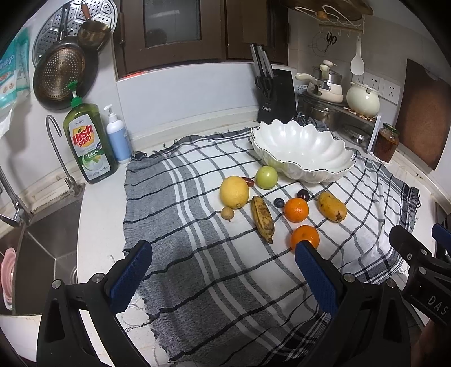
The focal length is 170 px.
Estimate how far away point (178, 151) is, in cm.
49.8
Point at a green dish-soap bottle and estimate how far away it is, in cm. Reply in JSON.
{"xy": [83, 128], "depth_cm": 30.9}
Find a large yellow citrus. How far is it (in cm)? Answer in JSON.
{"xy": [234, 191], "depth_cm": 29.8}
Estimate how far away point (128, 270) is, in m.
0.07
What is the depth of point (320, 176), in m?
0.31
